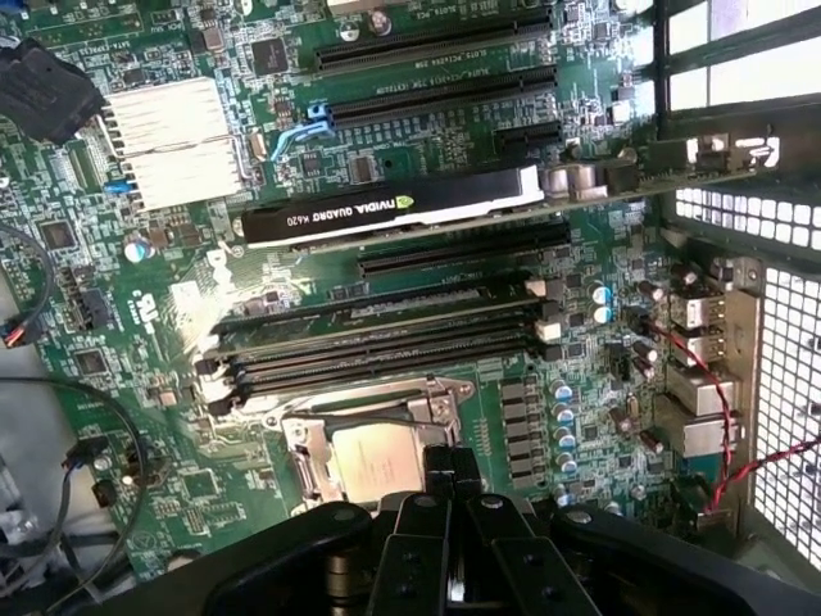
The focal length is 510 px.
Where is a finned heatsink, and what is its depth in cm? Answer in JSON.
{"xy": [172, 140], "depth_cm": 19.3}
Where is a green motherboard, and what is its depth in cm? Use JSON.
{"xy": [130, 326], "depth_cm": 22.6}
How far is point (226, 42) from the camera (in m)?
0.19
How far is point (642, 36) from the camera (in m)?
0.20
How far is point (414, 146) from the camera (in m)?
0.21
